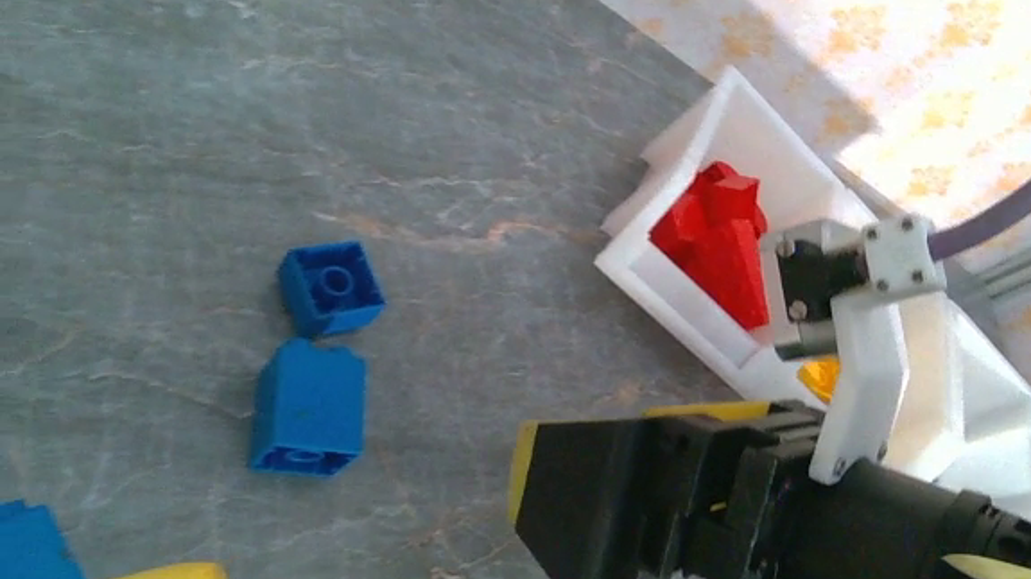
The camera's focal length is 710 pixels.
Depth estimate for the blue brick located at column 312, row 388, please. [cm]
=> 25.1 cm
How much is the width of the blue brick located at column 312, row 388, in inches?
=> 1.6 in
